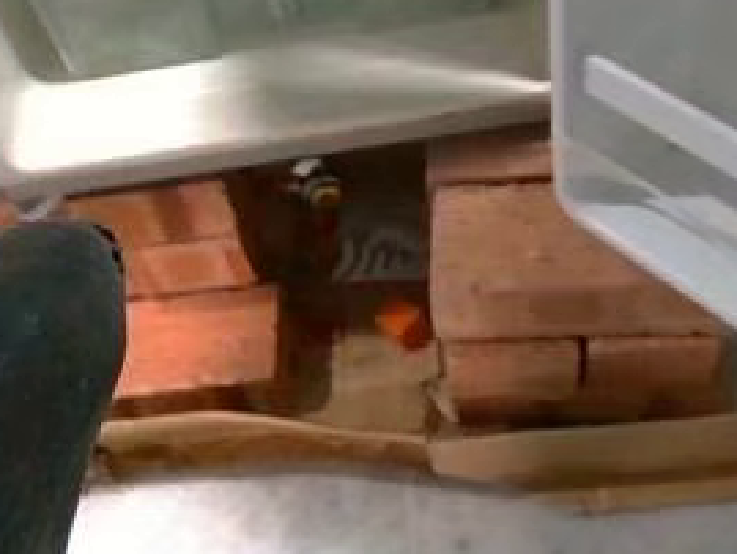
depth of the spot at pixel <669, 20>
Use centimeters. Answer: 52.2 centimeters.
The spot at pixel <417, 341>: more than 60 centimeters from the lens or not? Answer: Yes.
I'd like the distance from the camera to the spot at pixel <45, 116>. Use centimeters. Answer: 80.3 centimeters.
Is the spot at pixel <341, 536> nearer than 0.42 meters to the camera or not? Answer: No.
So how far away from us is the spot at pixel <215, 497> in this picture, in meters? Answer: 0.882 meters.
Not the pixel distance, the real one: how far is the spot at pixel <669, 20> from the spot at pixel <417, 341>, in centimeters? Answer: 44.8 centimeters.
